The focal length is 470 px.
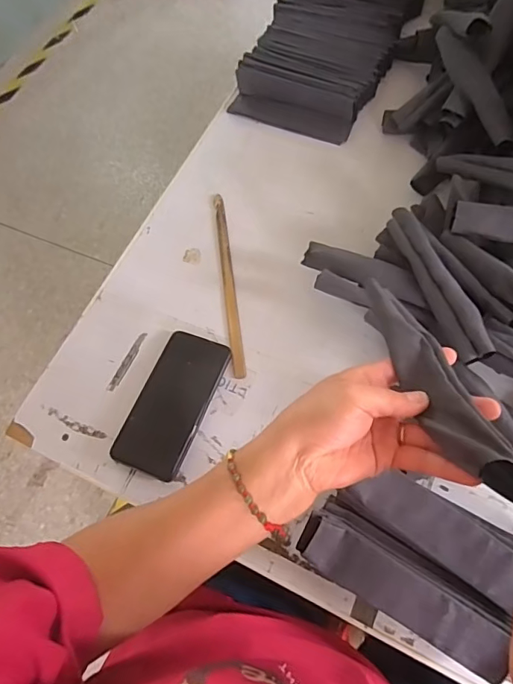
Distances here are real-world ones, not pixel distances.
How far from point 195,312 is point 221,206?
164mm

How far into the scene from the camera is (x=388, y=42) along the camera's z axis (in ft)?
2.250

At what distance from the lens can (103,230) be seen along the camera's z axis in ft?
5.526

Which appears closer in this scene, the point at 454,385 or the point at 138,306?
the point at 454,385

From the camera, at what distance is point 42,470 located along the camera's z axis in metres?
1.337

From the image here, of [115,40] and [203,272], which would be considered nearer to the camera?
[203,272]

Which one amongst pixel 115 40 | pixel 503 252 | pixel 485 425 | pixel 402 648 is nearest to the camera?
pixel 485 425

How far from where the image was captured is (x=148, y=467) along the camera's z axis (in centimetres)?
50.5

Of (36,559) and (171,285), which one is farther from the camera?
(171,285)

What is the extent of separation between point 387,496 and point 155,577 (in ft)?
0.721

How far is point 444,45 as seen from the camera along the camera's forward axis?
23.08 inches

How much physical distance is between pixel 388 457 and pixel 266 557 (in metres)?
0.205

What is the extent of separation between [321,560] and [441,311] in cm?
26.7

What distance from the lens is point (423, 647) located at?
1.404ft

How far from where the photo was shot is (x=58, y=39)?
6.900 feet

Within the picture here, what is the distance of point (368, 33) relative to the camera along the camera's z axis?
689 millimetres

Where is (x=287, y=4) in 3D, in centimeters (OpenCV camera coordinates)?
(4.8, -52.8, 73.2)

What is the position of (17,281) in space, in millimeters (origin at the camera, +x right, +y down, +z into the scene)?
(-804, -204, 1577)

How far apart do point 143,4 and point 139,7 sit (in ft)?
0.092

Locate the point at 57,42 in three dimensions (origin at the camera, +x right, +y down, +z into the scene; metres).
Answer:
(-0.896, -1.347, 2.099)

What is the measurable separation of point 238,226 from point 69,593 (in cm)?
46.6

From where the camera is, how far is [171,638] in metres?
0.414

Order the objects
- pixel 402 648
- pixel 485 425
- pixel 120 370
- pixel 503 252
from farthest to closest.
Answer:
1. pixel 120 370
2. pixel 503 252
3. pixel 402 648
4. pixel 485 425
